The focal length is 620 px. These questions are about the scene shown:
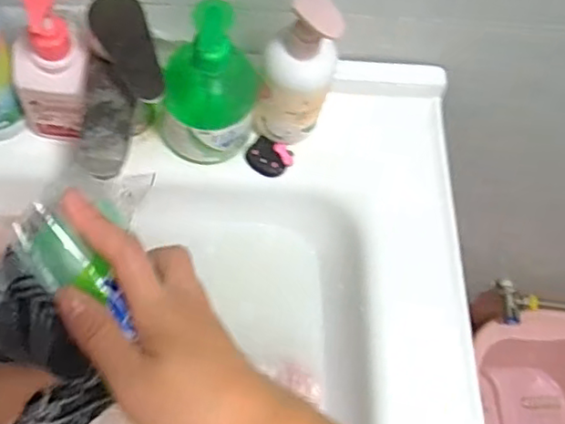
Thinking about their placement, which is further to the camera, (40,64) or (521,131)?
(521,131)

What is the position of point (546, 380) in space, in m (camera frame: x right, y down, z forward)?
(0.553, 0.359, 1.355)

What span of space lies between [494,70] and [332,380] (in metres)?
1.001

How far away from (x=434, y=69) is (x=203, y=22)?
0.280m

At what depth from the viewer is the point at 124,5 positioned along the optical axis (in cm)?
46.3

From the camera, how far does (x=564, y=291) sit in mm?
1308

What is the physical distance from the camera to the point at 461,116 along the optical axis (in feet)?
4.655

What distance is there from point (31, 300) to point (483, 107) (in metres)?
1.259

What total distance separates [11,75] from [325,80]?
25.6 cm

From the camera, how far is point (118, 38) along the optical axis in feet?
1.475

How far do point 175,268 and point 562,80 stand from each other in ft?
3.769

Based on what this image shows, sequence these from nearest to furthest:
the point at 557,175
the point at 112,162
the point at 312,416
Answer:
the point at 312,416 → the point at 112,162 → the point at 557,175

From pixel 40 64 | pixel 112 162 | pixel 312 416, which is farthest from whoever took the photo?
pixel 40 64

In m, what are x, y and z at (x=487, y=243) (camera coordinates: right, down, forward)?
(0.438, 0.069, 1.385)

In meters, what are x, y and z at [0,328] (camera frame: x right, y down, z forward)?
(-0.127, 0.053, 0.270)

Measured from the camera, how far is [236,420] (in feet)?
0.864

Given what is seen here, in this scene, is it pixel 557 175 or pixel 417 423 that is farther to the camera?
pixel 557 175

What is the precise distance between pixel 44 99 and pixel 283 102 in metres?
0.200

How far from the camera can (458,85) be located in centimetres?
141.1

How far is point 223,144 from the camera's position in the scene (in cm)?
54.6

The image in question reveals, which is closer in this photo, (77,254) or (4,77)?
(77,254)

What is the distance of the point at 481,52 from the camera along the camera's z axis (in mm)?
1387

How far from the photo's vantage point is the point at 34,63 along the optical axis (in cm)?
49.0
